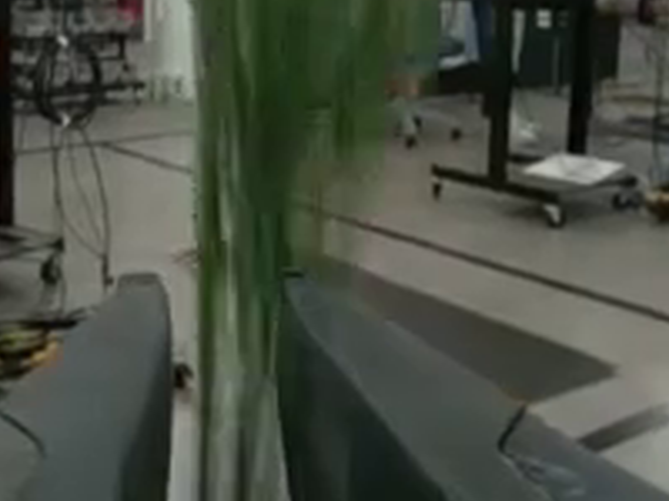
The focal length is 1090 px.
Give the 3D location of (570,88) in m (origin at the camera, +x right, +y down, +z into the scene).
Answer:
(0.942, -0.678, 4.668)

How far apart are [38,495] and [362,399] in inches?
1.05

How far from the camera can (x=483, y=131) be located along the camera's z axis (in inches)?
198.72

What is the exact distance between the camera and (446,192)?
15.121 feet

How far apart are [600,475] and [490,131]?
4.54 metres

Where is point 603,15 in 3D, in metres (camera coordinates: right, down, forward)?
(1.064, -0.965, 4.584)

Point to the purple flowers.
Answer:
(242, 192)

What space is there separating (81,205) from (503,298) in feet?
5.07

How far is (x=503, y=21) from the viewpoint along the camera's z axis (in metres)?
4.36

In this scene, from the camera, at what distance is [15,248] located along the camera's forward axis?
328.1 centimetres

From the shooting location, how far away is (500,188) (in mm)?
4409

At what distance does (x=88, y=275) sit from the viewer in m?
3.29

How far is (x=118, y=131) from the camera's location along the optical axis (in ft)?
16.39

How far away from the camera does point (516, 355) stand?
297.8 centimetres
